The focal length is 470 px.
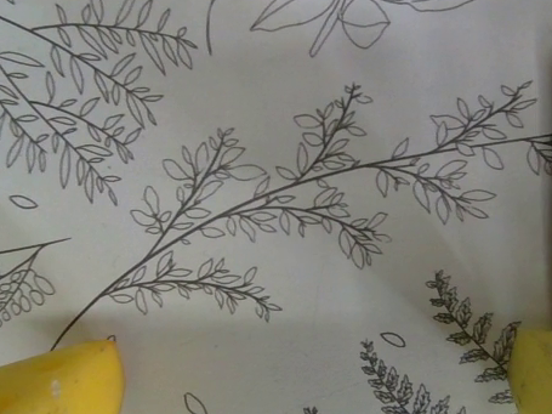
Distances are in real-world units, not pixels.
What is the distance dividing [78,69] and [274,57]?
4.0cm

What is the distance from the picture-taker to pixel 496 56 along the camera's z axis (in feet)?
0.28

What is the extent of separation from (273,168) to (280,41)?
0.03 meters

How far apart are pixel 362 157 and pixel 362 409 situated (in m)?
0.05

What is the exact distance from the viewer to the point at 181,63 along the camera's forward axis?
0.09 metres

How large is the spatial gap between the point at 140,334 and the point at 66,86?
0.05 m

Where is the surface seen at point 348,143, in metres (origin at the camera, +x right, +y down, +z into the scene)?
(0.014, -0.012, 0.091)

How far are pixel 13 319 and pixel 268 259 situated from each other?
0.181ft

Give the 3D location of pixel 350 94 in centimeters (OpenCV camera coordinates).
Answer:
(1.4, -2.2, 9.0)

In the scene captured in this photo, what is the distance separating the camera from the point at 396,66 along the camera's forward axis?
89mm

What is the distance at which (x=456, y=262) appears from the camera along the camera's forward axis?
0.09 m

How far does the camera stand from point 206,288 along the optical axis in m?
0.10

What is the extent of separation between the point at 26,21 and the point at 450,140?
88mm

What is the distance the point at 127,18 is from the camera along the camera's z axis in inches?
3.69

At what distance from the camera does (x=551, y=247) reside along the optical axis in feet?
0.29

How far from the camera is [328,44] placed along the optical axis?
90 millimetres

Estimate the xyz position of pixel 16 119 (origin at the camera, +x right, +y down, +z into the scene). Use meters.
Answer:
(-0.053, -0.018, 0.098)

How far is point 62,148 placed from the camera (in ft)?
0.32
